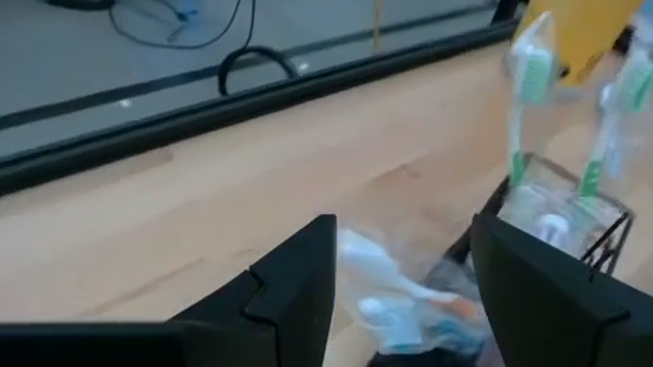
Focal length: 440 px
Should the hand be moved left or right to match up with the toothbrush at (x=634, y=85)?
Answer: Right
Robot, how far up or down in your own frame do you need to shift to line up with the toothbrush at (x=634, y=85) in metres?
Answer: 0.011 m up
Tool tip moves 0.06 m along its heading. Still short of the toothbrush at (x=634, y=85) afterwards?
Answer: Yes
